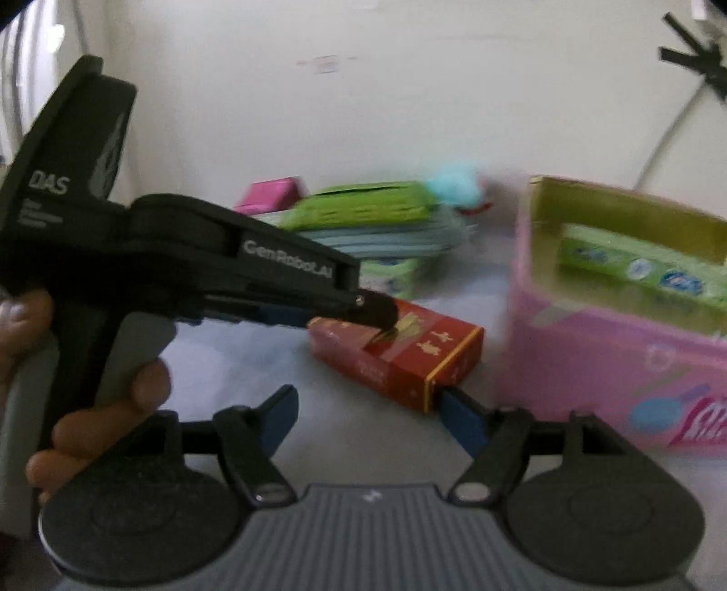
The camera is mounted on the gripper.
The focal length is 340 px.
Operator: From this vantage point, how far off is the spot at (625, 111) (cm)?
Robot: It's about 25.1 cm away.
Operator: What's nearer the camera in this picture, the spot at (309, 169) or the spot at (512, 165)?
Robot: Looks like the spot at (512, 165).
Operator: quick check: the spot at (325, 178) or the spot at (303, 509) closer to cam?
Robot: The nearer one is the spot at (303, 509).
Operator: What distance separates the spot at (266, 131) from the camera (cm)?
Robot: That's 46.6 cm.
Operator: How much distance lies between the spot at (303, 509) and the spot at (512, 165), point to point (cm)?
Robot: Straight line: 40.8 cm.
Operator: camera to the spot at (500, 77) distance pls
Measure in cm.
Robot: Roughly 30.0 cm from the viewpoint.
